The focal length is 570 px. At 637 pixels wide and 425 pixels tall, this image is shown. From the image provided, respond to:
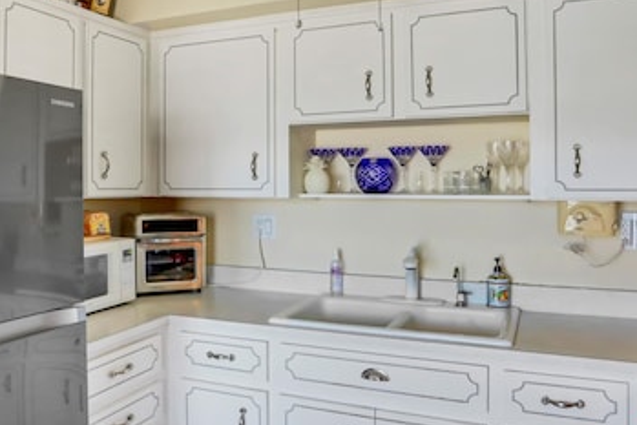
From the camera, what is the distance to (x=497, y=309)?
2.35 meters

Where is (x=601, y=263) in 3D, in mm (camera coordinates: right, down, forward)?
(1073, 188, 2306)

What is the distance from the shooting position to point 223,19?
8.20 ft

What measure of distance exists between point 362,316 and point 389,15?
4.15 feet

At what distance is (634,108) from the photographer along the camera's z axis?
203 cm

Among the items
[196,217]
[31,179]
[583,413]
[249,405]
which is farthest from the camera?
[196,217]

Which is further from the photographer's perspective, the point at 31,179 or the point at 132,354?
the point at 132,354

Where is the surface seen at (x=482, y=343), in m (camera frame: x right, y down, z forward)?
(0.52, 0.42, 1.92)

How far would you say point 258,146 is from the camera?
249cm

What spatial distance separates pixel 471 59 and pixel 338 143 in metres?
0.72

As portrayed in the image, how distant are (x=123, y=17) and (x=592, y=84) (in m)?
1.97

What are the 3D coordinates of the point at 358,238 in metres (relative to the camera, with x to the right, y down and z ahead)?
(0.17, 0.11, 2.63)

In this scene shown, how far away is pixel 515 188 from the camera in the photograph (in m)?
2.35

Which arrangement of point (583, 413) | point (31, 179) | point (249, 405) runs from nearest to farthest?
point (31, 179) < point (583, 413) < point (249, 405)

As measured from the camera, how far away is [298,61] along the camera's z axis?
7.90 feet

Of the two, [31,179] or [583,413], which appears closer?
[31,179]

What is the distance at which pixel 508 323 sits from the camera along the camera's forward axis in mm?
2189

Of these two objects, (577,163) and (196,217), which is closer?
(577,163)

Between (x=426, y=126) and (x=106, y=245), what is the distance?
57.1 inches

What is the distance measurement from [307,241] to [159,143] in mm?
843

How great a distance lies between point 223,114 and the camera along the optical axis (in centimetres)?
254

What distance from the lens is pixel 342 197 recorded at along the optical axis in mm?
2468

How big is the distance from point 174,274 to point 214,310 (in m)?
0.39
